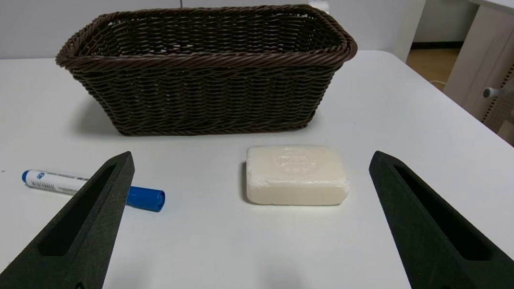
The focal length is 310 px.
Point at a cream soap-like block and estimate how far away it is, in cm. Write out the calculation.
Position in the image: (297, 175)
Edges: (245, 175), (347, 175)
Size in pixels = 347 − 245 = 102 px
Actual size ≈ 8.6 cm
Depth = focal length × actual size ÷ size in pixels = 310 × 8.6 ÷ 102 = 26.1 cm
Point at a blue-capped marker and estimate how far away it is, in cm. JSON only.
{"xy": [65, 183], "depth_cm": 29.0}
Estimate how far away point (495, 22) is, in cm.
123.5
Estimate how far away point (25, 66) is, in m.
0.585
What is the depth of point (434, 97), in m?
0.443
